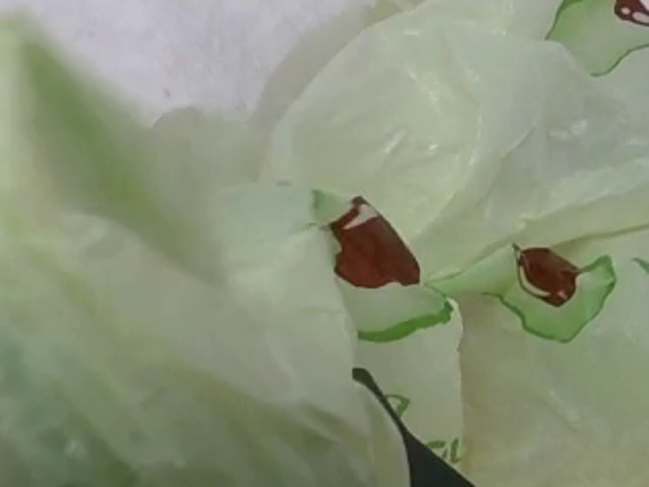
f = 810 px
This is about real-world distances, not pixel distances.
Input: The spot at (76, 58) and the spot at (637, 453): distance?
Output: approx. 13.8 inches
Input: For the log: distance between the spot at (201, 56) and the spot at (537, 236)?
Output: approx. 9.6 inches
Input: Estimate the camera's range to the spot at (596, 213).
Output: approx. 7.8 inches
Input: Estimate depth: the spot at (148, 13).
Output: approx. 16.2 inches
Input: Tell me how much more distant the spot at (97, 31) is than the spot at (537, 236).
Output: approx. 8.9 inches
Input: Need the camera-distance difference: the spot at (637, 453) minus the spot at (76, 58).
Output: approx. -9.9 inches
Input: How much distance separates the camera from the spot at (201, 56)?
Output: approx. 15.5 inches
